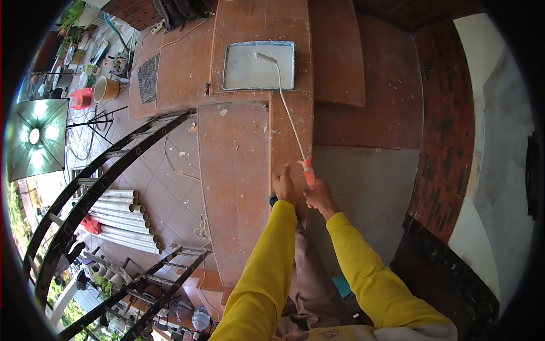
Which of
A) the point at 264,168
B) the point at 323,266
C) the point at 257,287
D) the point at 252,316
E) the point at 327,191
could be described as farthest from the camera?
the point at 264,168

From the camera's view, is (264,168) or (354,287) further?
(264,168)

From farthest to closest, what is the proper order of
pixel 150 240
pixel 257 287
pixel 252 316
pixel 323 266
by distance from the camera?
1. pixel 150 240
2. pixel 323 266
3. pixel 257 287
4. pixel 252 316

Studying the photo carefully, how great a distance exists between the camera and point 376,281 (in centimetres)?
27.1

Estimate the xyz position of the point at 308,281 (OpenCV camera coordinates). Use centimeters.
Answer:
(12.3, 36.0, 50.9)

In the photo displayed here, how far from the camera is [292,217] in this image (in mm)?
417

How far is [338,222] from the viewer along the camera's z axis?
41.5 centimetres

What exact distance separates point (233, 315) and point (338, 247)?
0.302 meters

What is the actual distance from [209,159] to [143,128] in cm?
61.8

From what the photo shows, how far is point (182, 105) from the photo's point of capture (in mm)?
1001

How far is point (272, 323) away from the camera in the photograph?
221 mm

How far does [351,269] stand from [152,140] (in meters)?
1.071

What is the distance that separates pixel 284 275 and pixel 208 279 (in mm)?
1885

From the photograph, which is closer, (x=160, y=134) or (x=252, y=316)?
(x=252, y=316)

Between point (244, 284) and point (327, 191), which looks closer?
point (244, 284)

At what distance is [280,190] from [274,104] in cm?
56.3

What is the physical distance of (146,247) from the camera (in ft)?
5.226

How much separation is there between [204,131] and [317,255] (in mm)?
1021

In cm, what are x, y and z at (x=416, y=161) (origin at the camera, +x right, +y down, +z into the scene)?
(144.2, -15.2, 130.3)

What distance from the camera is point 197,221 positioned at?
61.31 inches

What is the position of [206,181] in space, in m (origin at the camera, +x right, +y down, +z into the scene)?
(-0.485, 0.034, 1.212)

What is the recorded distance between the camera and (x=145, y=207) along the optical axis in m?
1.552

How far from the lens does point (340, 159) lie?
1.307m
